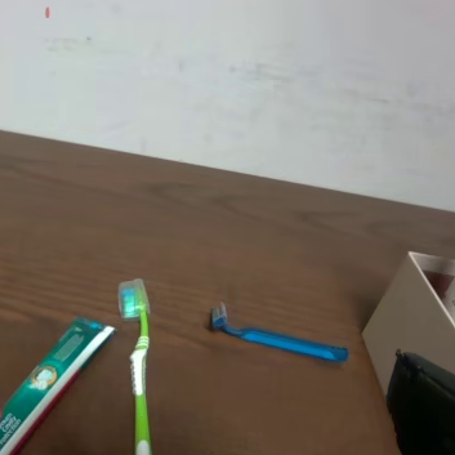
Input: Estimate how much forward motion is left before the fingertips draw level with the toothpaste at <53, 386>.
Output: 11.6 cm from the fingertips.
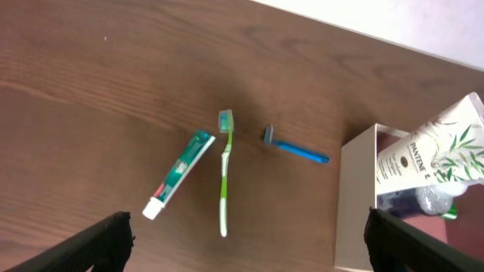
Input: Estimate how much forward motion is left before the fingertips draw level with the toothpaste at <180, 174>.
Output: 20.8 cm from the fingertips.
